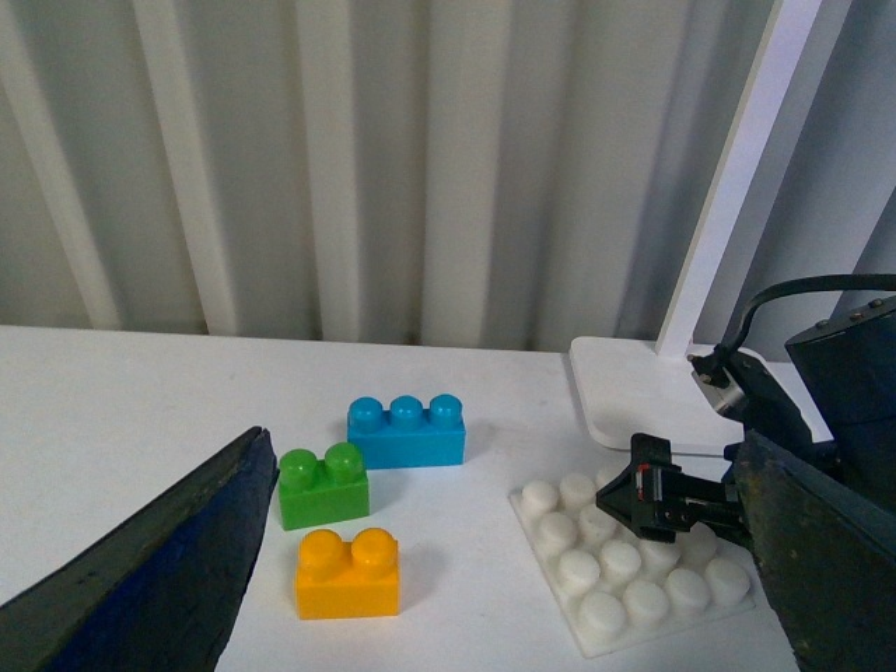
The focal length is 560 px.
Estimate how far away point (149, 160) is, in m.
0.591
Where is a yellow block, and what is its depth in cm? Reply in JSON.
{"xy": [346, 580], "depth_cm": 33.9}
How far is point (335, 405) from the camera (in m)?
0.549
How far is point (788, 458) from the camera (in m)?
0.087
